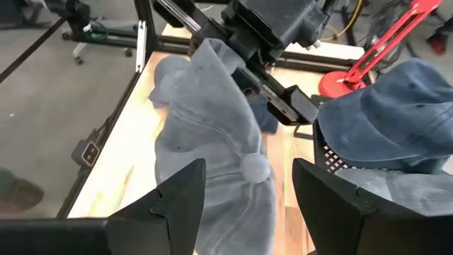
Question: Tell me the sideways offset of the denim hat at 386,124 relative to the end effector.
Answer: Right 241 mm.

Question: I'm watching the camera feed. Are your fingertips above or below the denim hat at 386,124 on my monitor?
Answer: Below.

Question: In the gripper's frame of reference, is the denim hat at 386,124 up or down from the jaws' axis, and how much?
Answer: Down 69 mm.

